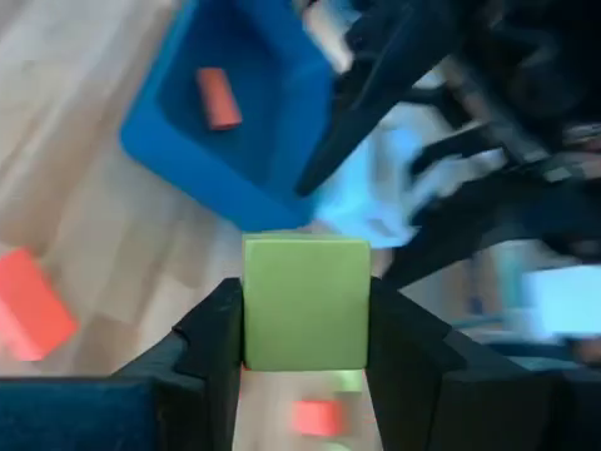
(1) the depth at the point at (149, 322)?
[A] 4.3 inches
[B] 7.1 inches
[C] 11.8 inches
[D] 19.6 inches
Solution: C
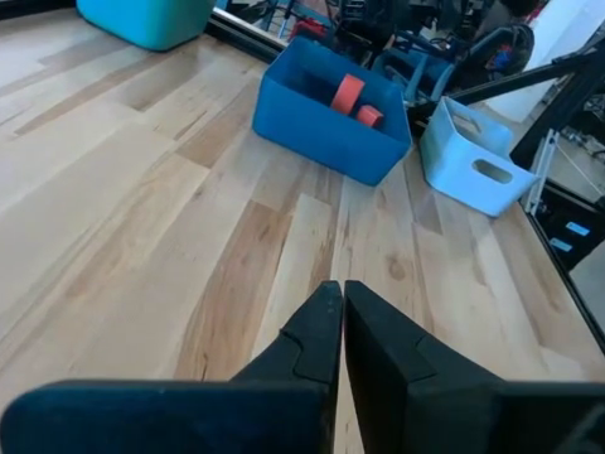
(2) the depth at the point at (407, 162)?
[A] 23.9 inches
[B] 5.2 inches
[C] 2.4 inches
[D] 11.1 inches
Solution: A
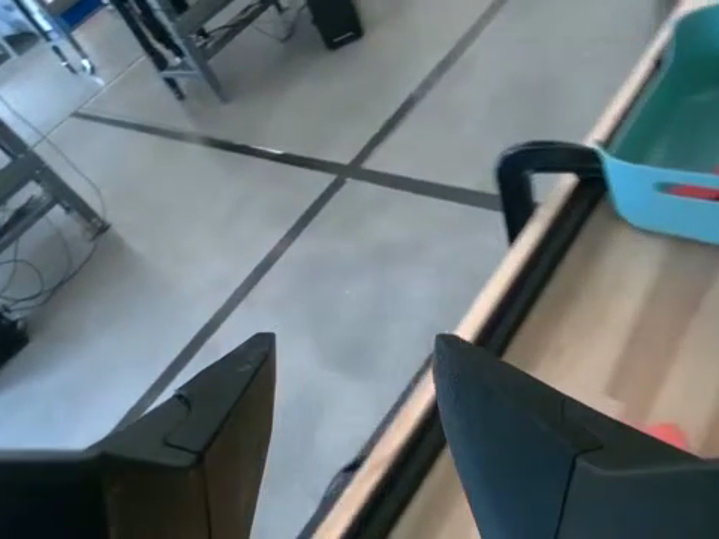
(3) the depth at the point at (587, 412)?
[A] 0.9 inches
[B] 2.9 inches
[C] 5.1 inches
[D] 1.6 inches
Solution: B
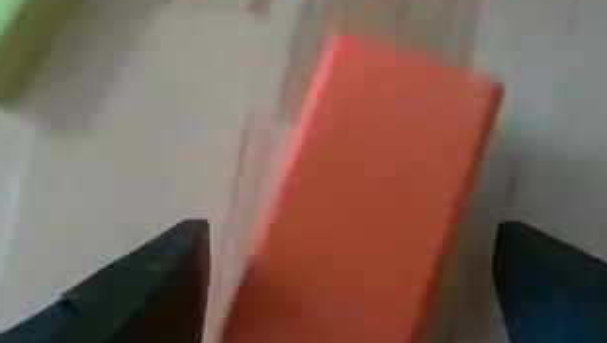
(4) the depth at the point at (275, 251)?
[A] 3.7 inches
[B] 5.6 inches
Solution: A
